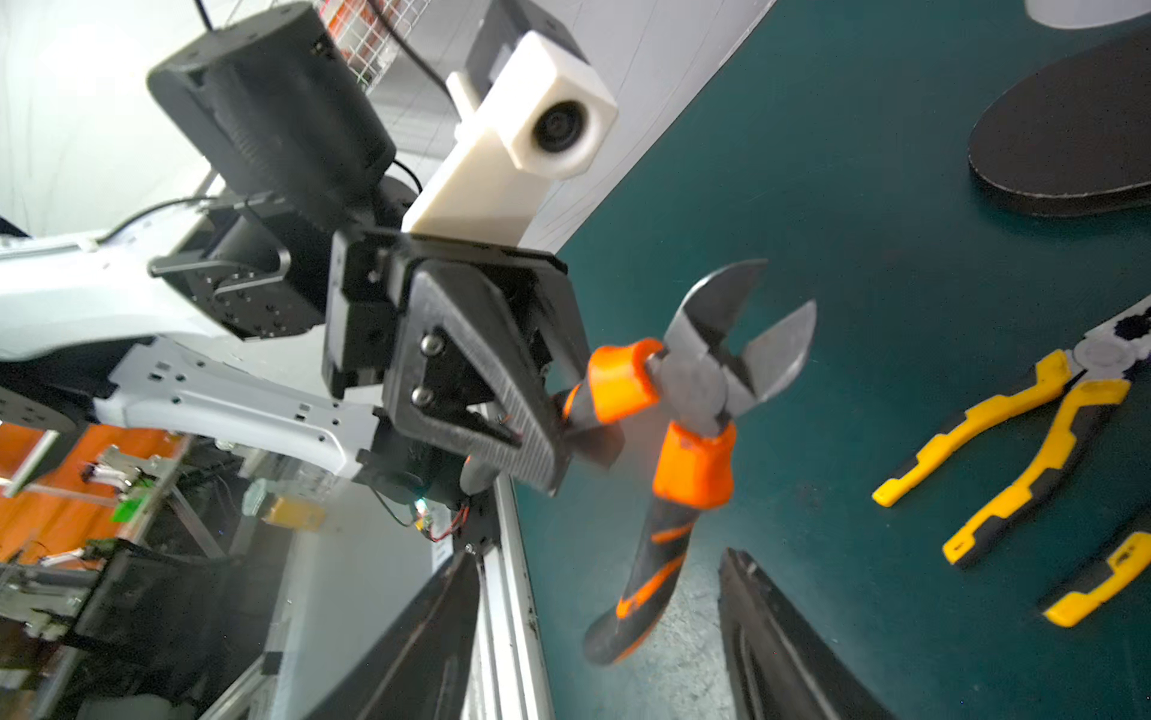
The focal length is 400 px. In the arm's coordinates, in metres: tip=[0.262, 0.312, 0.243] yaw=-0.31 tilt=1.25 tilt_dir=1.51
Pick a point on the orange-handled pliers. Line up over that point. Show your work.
Orange-handled pliers: pixel (692, 464)
Going straight down, the gripper lands at: (822, 665)
Gap right in the picture ≈ 0.023 m (as if seen from straight overhead; perspective puts the point's pixel left of the landing spot)
Gap up in the picture ≈ 0.029 m
Picture right, in the arm's axes = (cos(yaw), sin(yaw)) = (cos(-0.31), sin(-0.31)) = (0.952, -0.305)
Picture up, in the arm's axes = (-sin(yaw), cos(yaw)) = (0.305, 0.952)
Move = gap right × picture right + gap up × picture up = 0.023 × (0.952, -0.305) + 0.029 × (0.305, 0.952) = (0.031, 0.021) m
Target = tip + move = (0.262, 0.312) + (0.031, 0.021) = (0.293, 0.333) m
Length of the move = √(0.031² + 0.021²) = 0.037 m
Lined up before moving (within 0.02 m)? 0.037 ≥ 0.02, so no
